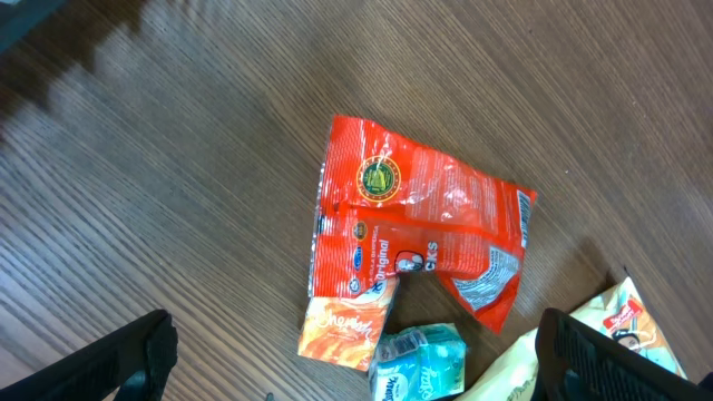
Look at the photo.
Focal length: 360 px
Would a line sliding down from the top of the photo reach the packet at (417, 215) before the barcode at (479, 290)?
Yes

If you kept only the pixel columns with index above width / 2, would the barcode still be visible?
Yes

If this image were a map with north pointing up, which of the packet at (417, 215) or the barcode would lie further north?
The packet

